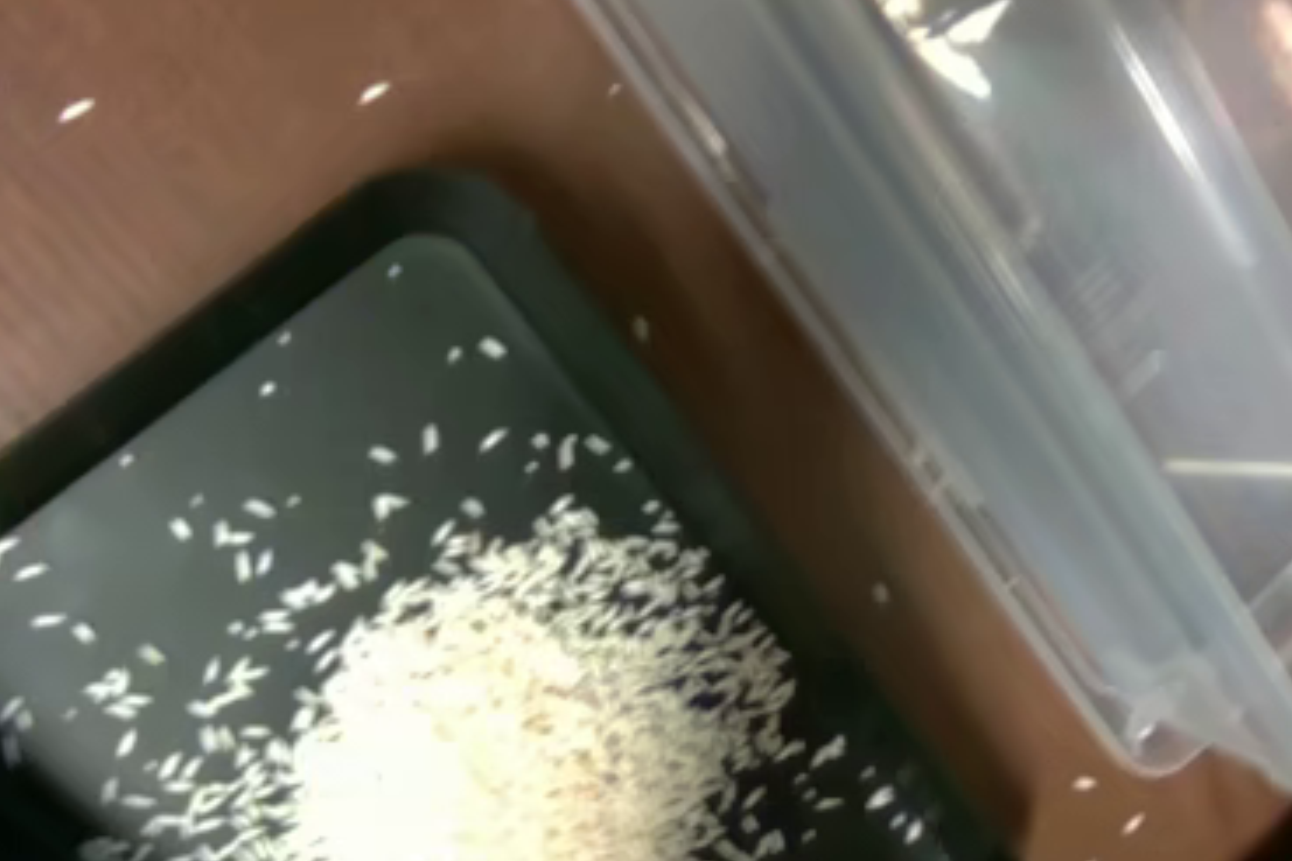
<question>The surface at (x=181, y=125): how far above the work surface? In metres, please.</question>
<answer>0.000 m.</answer>
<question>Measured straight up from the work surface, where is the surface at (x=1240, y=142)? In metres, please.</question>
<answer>0.020 m.</answer>
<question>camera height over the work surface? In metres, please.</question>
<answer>0.299 m.</answer>
